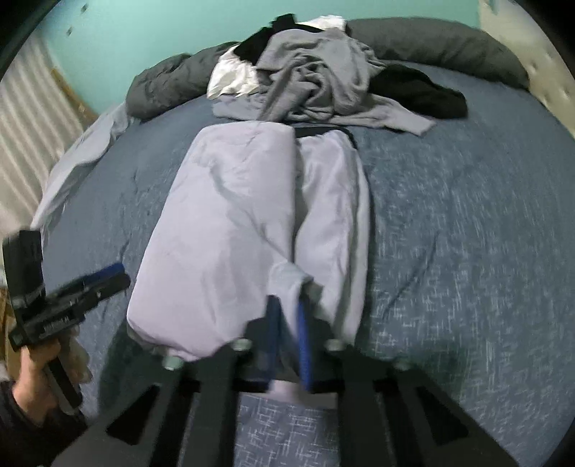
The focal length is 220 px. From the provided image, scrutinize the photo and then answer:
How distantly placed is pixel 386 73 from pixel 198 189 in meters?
0.405

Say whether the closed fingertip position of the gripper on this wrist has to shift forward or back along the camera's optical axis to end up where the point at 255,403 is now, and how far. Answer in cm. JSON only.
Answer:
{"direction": "forward", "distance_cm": 4.5}

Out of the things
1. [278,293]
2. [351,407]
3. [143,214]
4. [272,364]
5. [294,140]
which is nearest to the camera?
[351,407]

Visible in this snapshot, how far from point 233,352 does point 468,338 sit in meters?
0.206

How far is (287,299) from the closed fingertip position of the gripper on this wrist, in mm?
15

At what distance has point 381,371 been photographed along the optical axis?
6.4cm

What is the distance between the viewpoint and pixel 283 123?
38.5 cm

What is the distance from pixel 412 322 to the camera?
17.6 centimetres

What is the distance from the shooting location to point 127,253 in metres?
0.332

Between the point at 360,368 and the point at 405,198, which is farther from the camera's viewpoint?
the point at 405,198

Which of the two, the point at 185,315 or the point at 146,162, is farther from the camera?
the point at 146,162

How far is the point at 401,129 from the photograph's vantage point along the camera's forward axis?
29.5cm

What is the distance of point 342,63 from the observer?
29.7cm

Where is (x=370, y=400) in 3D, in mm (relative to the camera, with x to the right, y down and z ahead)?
(25, 44, 51)

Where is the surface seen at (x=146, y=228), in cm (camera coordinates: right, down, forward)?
(-25.6, -3.8, 34.6)

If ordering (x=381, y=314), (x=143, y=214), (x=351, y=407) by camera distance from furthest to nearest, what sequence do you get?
(x=143, y=214) > (x=381, y=314) > (x=351, y=407)

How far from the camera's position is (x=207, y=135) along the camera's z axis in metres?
0.271

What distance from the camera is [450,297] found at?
17.2 cm

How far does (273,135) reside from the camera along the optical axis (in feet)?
0.737

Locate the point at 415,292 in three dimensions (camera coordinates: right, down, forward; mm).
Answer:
(125, 42, 188)

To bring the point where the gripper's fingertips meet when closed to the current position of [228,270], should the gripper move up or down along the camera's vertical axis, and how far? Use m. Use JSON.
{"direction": "up", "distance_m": 0.023}

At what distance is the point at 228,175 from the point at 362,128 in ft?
0.857

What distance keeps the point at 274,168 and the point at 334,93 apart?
0.814 ft

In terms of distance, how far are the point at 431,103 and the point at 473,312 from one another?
0.380 m

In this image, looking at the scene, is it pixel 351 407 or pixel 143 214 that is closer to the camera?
pixel 351 407

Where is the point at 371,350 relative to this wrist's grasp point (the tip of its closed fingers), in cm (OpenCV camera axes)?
(7.5, 5.5, 4.7)

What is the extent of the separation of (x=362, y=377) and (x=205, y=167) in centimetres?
22.9
